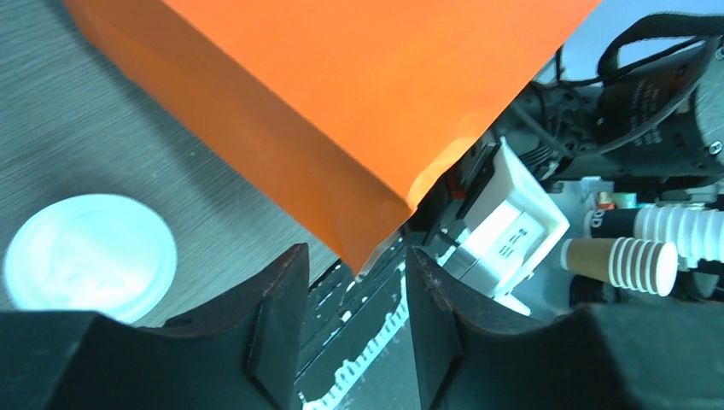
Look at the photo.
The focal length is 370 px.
* **estimated 3D distance, pixel (388, 85) to pixel (457, 189):** 84 millimetres
* **pixel (478, 271) distance from lens:** 155 millimetres
* **depth to pixel (242, 338):** 68 millimetres
* **estimated 3D distance, pixel (443, 145) to pixel (478, 271):** 56 millimetres
* **line length pixel (496, 39) to pixel (242, 338):** 148 millimetres
* **d_depth(pixel (457, 189), pixel (496, 39)):** 51 millimetres
